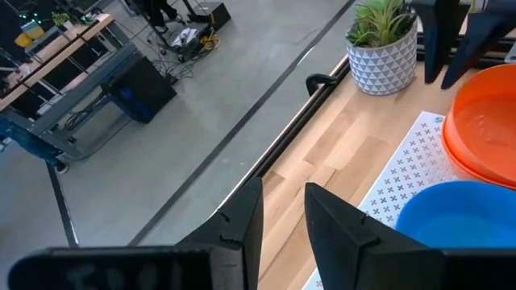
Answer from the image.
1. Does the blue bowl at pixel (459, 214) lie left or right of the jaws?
right
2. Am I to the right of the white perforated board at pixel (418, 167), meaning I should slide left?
no
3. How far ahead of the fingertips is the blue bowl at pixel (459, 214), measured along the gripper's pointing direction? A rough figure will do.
12 cm
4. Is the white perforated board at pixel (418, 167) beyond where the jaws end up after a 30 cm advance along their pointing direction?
no
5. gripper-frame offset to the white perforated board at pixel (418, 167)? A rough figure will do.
right 18 cm, down 7 cm, forward 19 cm
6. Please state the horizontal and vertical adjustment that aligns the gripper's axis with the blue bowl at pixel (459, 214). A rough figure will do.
right 18 cm, down 9 cm
